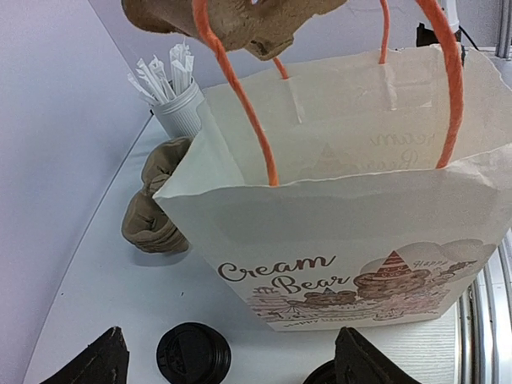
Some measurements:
<question>To reach the black lid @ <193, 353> in this image, which way should the paper bag @ <368, 237> go vertically?
1: up
2: down</question>
<answer>2: down</answer>
<question>The paper bag @ <368, 237>: which way does the black lid have to move to get there, right or left?
1: right
2: left</question>
<answer>1: right</answer>
<question>After a forward step of 11 centimeters, would the gripper's fingertips sit beyond the paper bag @ <368, 237>?
1: No
2: Yes</question>
<answer>2: Yes</answer>
<question>Relative to where the black lid is, is the paper bag @ <368, 237> closer to the lens or farther from it?
1: closer
2: farther</question>
<answer>1: closer</answer>
